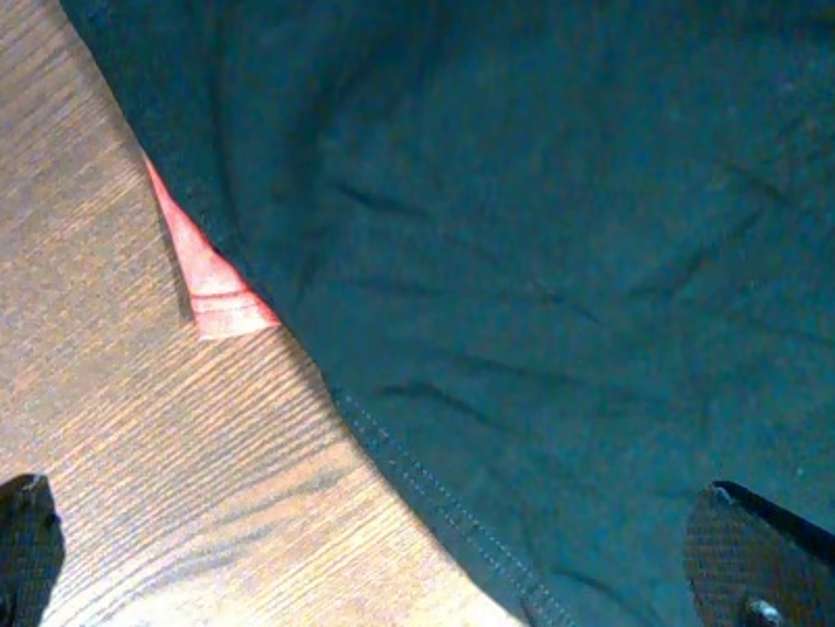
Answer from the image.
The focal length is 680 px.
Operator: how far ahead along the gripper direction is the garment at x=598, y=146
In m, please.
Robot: Roughly 0.158 meters.
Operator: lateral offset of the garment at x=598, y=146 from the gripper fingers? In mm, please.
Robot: Right 77 millimeters.
